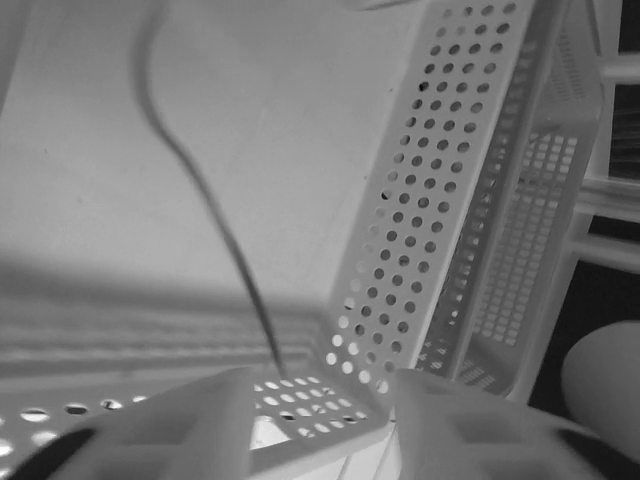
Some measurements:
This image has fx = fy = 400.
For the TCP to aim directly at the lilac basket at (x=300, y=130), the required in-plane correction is 1 inch to the left and 1 inch up.
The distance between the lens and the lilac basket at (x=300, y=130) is 10 inches.
